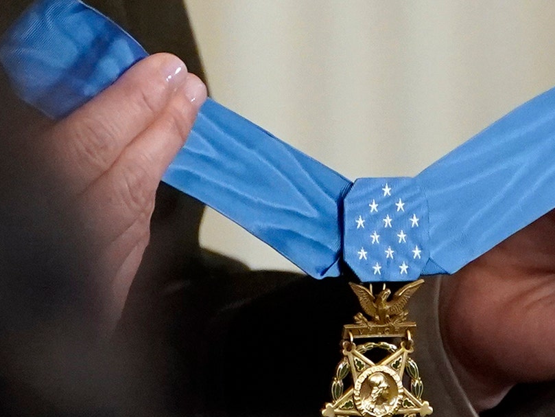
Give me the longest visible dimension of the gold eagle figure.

I'd say 1 in.

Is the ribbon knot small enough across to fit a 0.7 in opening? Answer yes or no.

No

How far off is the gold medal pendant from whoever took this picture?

Somewhere near 17 in.

